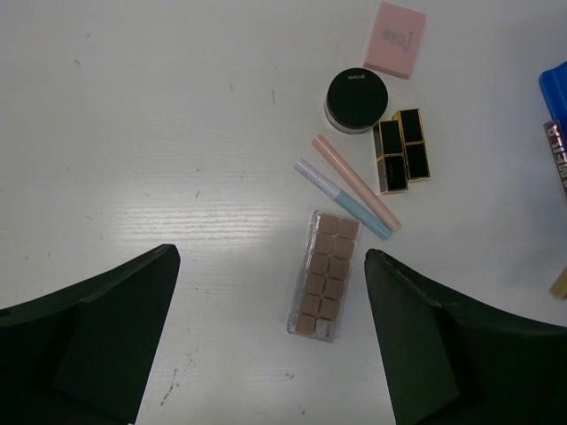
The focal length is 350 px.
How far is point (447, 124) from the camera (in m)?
0.38
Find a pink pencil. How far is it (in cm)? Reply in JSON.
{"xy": [353, 181], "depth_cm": 36.8}
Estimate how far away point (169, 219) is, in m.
0.36
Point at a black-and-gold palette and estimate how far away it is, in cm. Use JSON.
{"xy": [400, 157], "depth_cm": 35.5}
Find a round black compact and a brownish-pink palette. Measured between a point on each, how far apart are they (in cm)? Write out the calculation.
Round black compact: at (356, 99), depth ≈ 35.1 cm
Brownish-pink palette: at (324, 274), depth ≈ 35.6 cm
Difference across the image ≈ 18.1 cm
Depth difference = 35.6 - 35.1 = 0.5 cm
Distance = sqrt(difference across the image^2 + depth difference^2) = sqrt(18.1^2 + 0.5^2) = 18.1 cm
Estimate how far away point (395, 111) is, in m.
0.38
